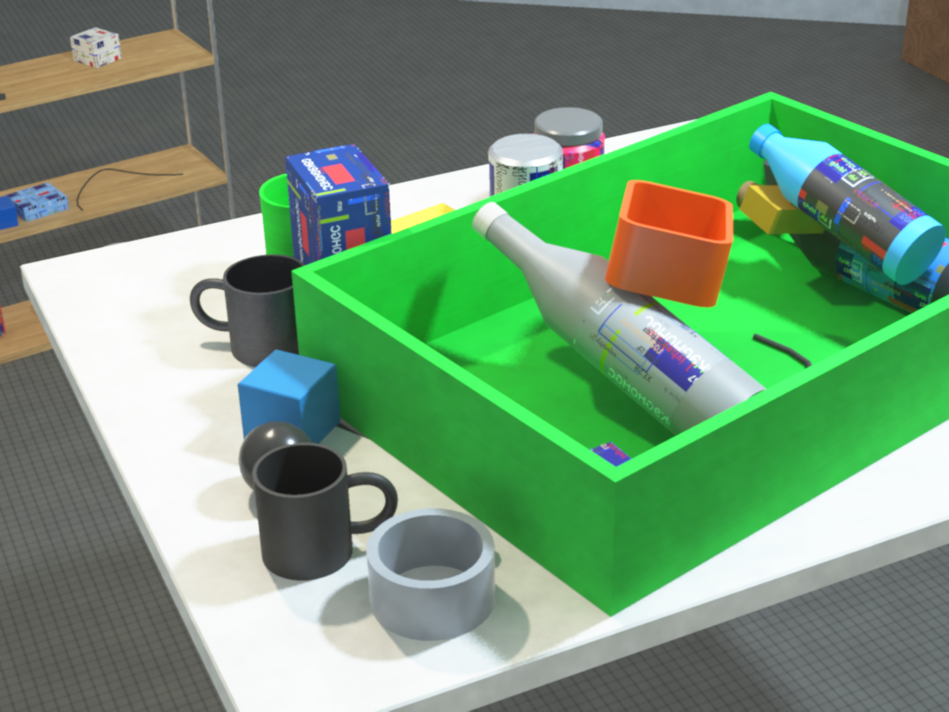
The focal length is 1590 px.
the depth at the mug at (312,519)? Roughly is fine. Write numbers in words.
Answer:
One hundred sixteen centimetres.
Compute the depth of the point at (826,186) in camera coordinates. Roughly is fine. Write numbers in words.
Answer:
One hundred forty-four centimetres.
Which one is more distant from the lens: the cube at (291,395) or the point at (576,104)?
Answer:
The point at (576,104).
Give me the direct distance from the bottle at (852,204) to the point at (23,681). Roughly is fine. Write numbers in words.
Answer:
One hundred thirty-five centimetres.
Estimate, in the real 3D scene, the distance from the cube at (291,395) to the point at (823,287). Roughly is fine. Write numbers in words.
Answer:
Fifty-six centimetres.
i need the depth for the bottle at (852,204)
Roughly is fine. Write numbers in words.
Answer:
One hundred forty-two centimetres.
